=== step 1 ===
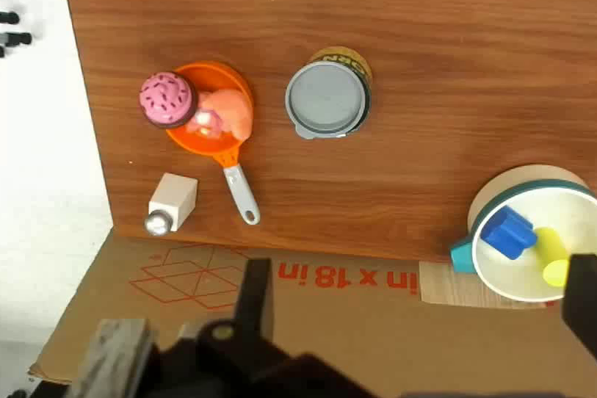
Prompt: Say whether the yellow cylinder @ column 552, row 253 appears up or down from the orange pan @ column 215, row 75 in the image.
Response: Down.

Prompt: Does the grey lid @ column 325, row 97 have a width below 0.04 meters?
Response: No.

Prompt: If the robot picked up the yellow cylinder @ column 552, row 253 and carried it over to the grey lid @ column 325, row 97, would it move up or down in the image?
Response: Up.

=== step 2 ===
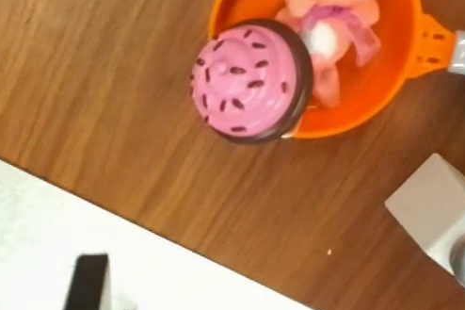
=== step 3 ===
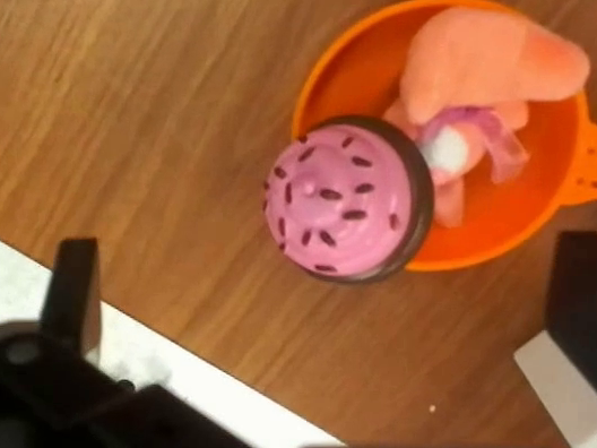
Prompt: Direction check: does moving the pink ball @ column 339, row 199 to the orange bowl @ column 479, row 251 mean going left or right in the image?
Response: Right.

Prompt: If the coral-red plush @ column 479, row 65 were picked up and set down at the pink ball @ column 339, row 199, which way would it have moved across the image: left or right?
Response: Left.

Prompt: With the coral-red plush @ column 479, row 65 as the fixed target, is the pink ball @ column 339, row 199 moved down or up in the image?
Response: Up.

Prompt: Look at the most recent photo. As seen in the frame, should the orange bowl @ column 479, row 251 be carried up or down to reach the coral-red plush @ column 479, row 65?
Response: Up.

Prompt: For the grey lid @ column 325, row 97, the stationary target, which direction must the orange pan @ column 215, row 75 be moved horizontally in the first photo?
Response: Right.

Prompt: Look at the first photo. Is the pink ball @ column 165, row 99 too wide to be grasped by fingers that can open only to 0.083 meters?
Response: No.

